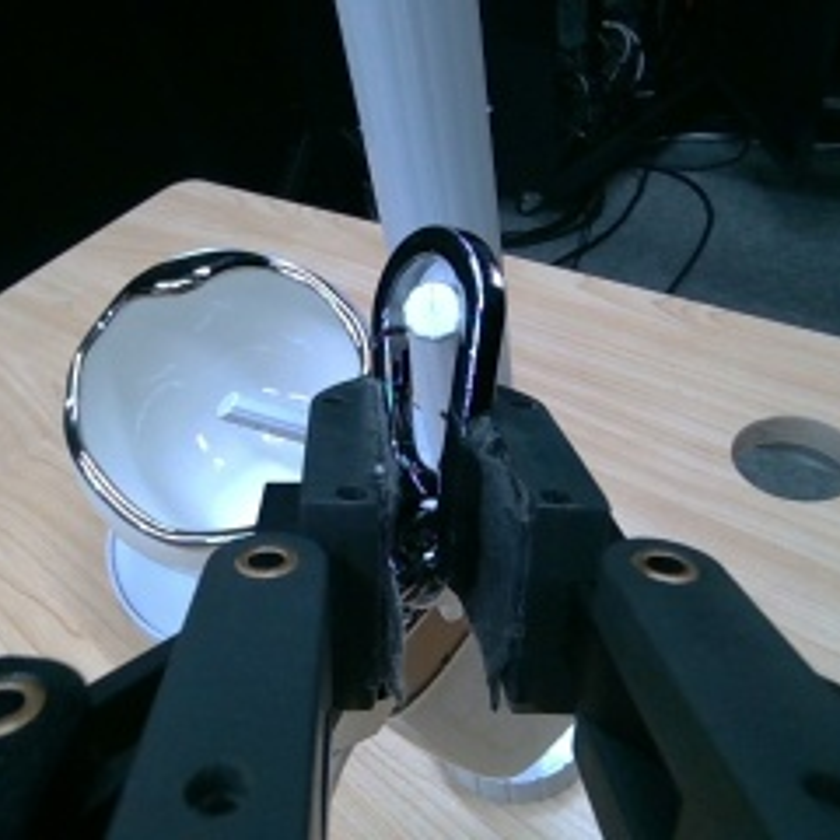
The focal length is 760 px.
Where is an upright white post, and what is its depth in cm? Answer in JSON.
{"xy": [414, 106], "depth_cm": 11.7}
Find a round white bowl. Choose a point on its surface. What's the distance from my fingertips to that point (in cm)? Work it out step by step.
Where the fingertips would meet: at (419, 464), depth ≈ 11.2 cm
Round white bowl: at (197, 404), depth ≈ 34.8 cm
Ahead = object depth - fingertip depth = 34.8 - 11.2 = 23.6 cm
Right of the fingertips ≈ -8.2 cm
Down from the fingertips ≈ -1.3 cm
Total distance = √(ahead² + right² + down²) = √(23.6² + (-8.2)² + (-1.3)²) = 25.0 cm
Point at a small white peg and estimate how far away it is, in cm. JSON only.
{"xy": [428, 313], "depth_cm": 10.6}
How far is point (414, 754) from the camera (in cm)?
26.8
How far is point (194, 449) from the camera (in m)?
0.345
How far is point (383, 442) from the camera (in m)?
0.098
